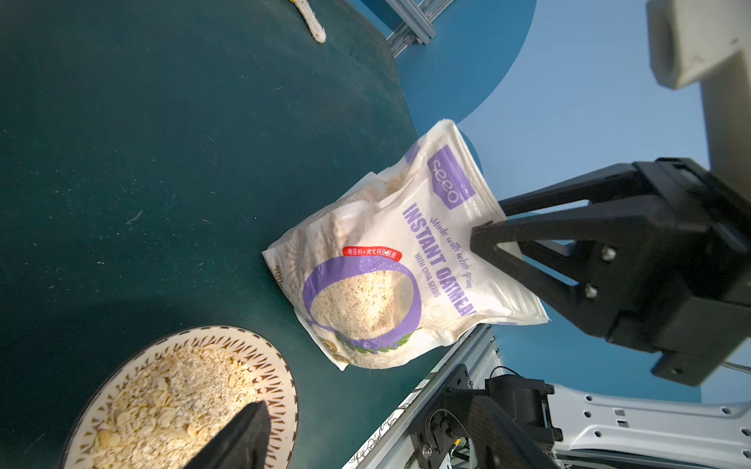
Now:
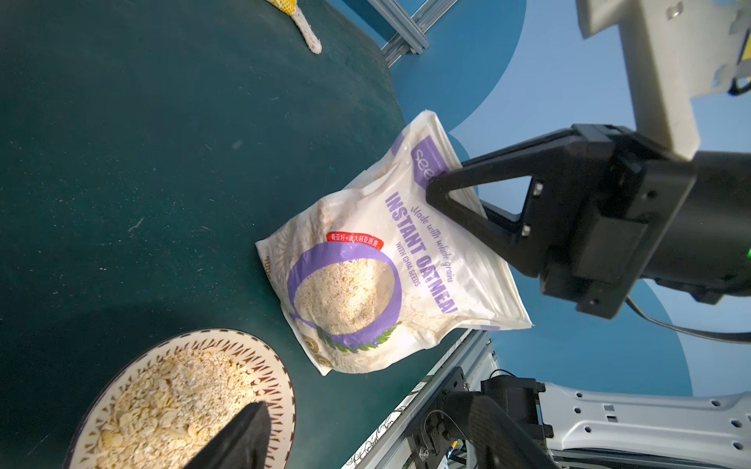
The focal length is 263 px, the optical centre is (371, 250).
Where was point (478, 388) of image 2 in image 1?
[482, 386]
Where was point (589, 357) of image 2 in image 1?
[595, 355]
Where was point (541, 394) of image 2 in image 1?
[550, 396]
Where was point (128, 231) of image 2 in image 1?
[127, 223]
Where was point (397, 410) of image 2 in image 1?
[400, 408]
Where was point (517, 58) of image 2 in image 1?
[527, 48]
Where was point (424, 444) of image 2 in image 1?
[428, 442]
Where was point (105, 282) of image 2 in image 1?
[103, 277]
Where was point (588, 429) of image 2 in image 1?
[598, 434]
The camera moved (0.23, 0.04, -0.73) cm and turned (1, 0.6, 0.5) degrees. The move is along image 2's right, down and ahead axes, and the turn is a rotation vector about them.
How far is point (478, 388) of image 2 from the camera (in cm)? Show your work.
Match in image 1: (482, 386)
Lens distortion: small, but non-square pixels can throw off triangulation
Depth by eye ≈ 54.7 cm
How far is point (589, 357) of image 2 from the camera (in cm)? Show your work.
Match in image 1: (595, 355)
Lens distortion: small, but non-square pixels can throw off triangulation
Depth by eye ≈ 57.4 cm
